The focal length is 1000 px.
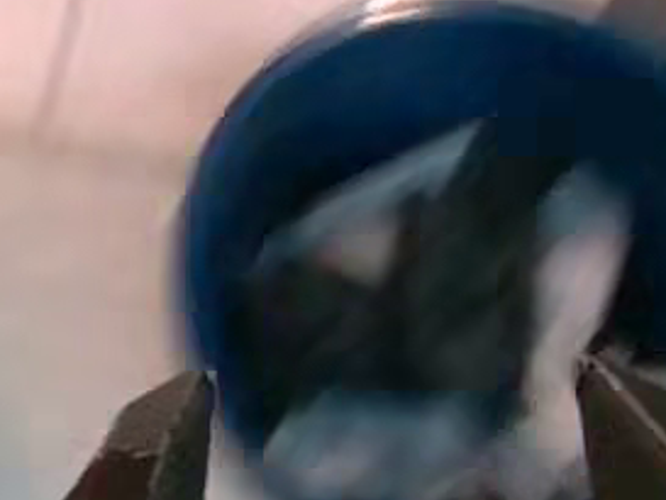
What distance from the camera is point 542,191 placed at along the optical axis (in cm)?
59.1

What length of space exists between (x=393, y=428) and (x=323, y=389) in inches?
1.69

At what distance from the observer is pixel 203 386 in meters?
0.107

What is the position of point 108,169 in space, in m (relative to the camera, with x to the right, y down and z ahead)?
(-0.179, -0.063, 0.790)

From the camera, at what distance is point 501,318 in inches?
21.43

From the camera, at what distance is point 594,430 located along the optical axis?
11.0 cm

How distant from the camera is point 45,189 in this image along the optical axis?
784 mm

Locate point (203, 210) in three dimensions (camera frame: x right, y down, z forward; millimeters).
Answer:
(-66, -19, 511)

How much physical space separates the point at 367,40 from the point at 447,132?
11.7 cm

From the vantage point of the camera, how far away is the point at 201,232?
51.3 cm

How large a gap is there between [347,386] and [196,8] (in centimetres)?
42.9

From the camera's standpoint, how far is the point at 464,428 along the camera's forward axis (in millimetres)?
533

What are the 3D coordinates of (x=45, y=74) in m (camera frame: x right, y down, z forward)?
(-0.238, -0.144, 0.818)

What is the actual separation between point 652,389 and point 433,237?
0.468 meters

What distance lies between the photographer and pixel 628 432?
0.098 metres

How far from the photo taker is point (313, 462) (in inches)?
21.27
